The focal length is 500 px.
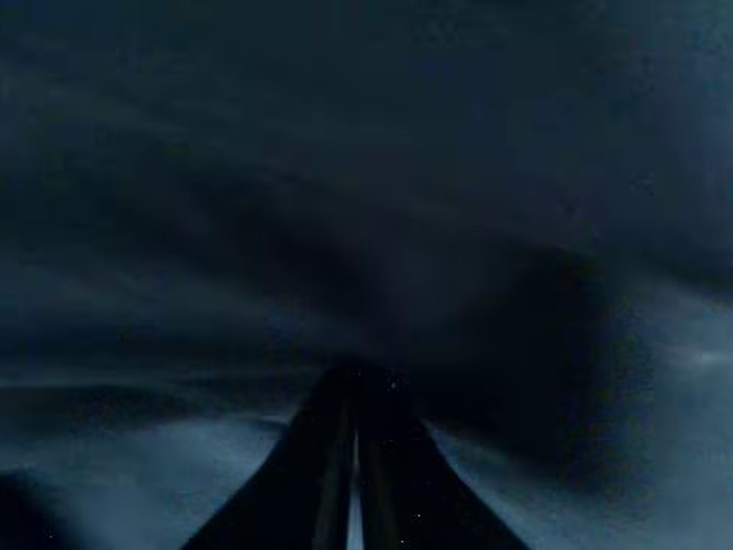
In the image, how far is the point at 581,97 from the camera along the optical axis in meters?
0.075

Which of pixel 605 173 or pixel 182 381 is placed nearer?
pixel 605 173

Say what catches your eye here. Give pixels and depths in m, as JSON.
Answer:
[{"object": "navy cloth", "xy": [330, 184], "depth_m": 0.084}]

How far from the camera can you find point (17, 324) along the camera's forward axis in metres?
0.101

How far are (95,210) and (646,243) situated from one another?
0.096 metres

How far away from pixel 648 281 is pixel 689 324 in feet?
0.036

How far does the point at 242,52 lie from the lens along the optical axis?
0.078 meters

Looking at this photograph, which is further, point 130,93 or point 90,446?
point 90,446

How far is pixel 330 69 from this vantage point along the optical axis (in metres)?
0.078

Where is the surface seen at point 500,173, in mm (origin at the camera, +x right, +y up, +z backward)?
(21, 16, -80)

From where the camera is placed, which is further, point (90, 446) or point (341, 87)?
point (90, 446)

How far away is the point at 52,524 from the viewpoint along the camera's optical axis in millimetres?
121

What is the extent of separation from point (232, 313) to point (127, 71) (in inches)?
1.81

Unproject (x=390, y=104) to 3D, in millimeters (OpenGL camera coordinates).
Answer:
(4, 27, -78)

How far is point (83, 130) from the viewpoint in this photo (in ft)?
0.281

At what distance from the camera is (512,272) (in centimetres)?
8.5

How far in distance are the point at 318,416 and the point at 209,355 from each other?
0.037 m

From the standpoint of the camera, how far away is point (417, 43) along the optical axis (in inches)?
2.95
